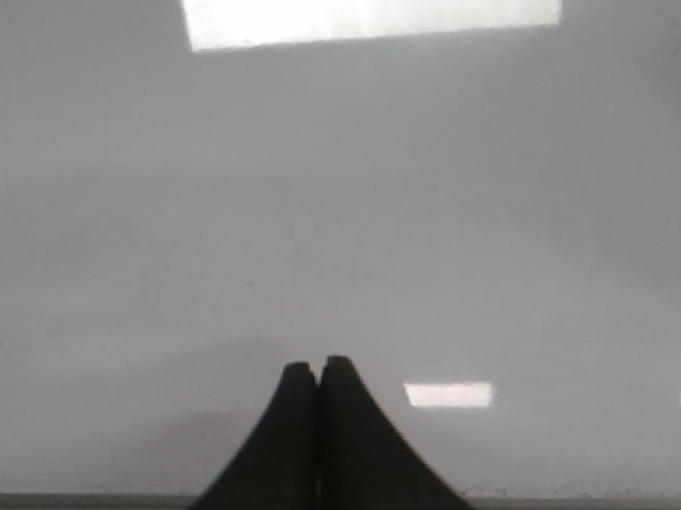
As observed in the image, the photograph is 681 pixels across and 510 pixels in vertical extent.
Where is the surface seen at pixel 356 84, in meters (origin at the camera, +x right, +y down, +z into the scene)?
(0.004, -0.045, 0.165)

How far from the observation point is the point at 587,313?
0.534 feet

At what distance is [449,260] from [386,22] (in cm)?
6.5

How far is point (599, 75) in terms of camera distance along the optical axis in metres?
0.17

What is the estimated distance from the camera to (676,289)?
0.536ft

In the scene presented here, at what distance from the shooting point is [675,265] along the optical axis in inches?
6.45

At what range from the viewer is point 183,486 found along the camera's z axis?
15.5cm

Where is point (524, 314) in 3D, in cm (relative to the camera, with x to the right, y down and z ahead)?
(4.7, 1.5, 16.3)

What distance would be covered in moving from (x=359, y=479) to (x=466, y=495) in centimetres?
8.8

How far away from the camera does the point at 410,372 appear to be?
0.16 meters

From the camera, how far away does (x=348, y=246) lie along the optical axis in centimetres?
16.2

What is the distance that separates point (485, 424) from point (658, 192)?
7.4cm

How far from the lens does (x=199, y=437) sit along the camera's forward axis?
0.519 feet

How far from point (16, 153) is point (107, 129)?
25 mm

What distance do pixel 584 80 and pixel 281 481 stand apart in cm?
13.4

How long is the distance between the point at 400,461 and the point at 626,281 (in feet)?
0.35

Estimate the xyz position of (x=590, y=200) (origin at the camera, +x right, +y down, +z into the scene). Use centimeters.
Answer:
(6.4, -1.4, 16.5)

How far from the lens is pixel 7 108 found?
6.41 inches
